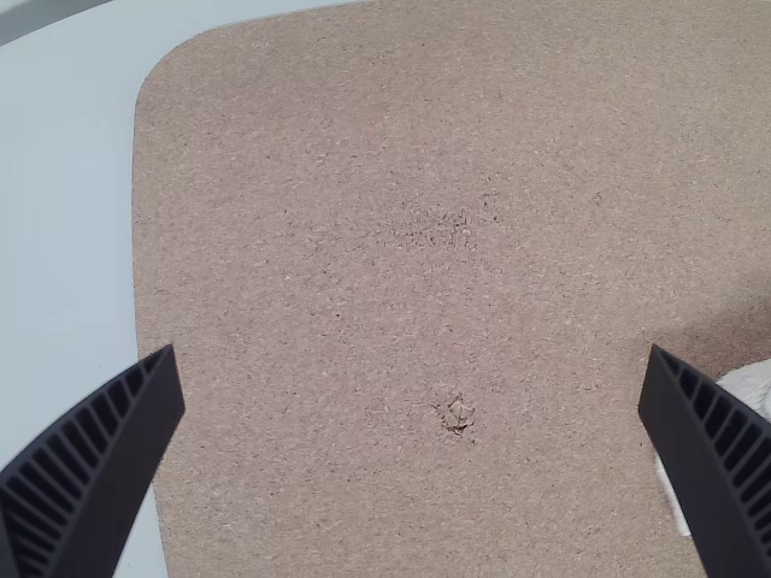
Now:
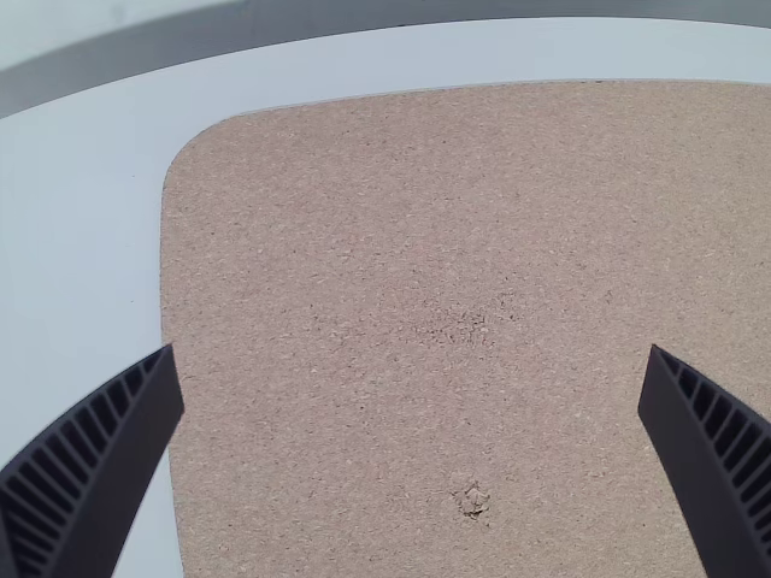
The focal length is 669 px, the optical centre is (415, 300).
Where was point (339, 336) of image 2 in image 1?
[313, 241]
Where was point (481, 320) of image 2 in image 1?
[463, 222]
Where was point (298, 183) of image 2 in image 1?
[272, 90]
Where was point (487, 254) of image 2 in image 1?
[468, 155]
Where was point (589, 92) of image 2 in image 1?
out of view
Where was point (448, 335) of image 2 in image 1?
[428, 237]
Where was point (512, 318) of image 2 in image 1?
[496, 219]
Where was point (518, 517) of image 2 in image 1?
[506, 432]
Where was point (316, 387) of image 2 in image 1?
[290, 295]
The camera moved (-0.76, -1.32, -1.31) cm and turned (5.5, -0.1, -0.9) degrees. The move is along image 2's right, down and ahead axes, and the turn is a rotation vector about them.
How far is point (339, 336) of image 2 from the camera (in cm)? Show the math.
In image 1: (313, 241)
Lens distortion: small
With the camera's turn undone = (313, 241) rotated by (-5.5, 0.1, 0.9) degrees = (315, 304)
Disparity in y = 304 − 336 = -32 px
Pixels from centre = 304 − 300 = 4 px
Depth = (focal length × move down − pixels from centre × move ahead) / disparity = (669 × (-1.32) − 4 × (-1.31)) / (-32) = (-883.08 − (-5.24)) / (-32) = -877.84 / (-32) = 27.4 cm
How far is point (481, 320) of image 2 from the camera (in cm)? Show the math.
In image 1: (463, 222)
Lens distortion: small
With the camera's turn undone = (463, 222) rotated by (-5.5, 0.1, 0.9) degrees = (465, 287)
Disparity in y = 287 − 320 = -33 px
Pixels from centre = 287 − 300 = -13 px
Depth = (focal length × move down − pixels from centre × move ahead) / disparity = (669 × (-1.32) − (-13) × (-1.31)) / (-33) = (-883.08 − 17.03) / (-33) = -900.11 / (-33) = 27.3 cm
